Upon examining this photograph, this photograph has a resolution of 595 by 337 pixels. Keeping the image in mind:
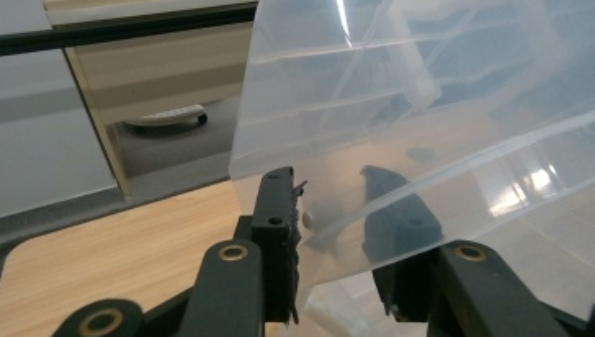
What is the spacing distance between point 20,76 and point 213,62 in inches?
24.19

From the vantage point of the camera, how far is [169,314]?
0.06 meters

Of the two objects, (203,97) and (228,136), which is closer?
(203,97)

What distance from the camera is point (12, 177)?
1.21m

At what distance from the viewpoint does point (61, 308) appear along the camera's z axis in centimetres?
33.5

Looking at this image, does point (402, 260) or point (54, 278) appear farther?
point (54, 278)

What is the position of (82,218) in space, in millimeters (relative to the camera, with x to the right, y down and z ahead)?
(-819, 190, 1331)

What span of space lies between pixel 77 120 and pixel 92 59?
8.43 inches

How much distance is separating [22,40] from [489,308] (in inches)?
41.61

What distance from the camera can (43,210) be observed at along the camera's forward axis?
130.3cm

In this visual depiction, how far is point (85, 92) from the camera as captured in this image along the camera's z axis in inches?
47.44

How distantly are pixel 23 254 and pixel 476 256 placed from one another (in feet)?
1.57

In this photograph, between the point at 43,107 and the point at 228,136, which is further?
the point at 228,136

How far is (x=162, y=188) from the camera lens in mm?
1477

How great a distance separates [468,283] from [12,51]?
105.9 centimetres

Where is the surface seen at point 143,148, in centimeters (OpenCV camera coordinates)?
(-77.1, -10.2, 176.0)

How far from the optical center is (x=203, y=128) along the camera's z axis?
1.91m

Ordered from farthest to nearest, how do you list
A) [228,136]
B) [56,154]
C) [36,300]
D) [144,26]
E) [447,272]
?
[228,136] → [56,154] → [144,26] → [36,300] → [447,272]

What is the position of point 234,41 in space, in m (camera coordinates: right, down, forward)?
(-0.241, -0.485, 1.363)

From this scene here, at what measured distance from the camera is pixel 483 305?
5.7 cm

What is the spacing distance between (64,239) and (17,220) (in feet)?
3.75

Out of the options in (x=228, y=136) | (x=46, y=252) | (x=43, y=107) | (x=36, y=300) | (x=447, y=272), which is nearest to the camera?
(x=447, y=272)

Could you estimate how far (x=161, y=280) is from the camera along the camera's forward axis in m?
0.36
